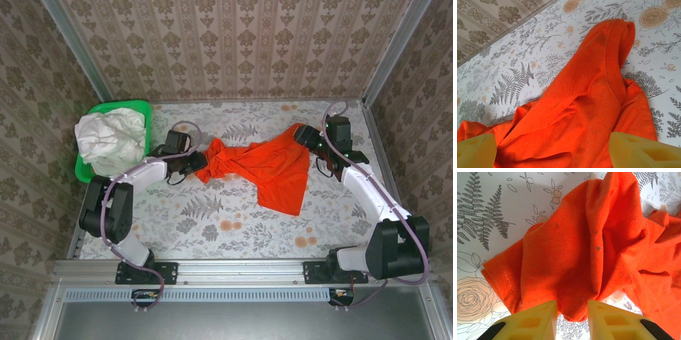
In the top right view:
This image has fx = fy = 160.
The orange cloth at (582, 104) is on the left or the right of the end effector? -> right
would 23 cm of forward travel leave the gripper short of the orange cloth at (582, 104) -> no
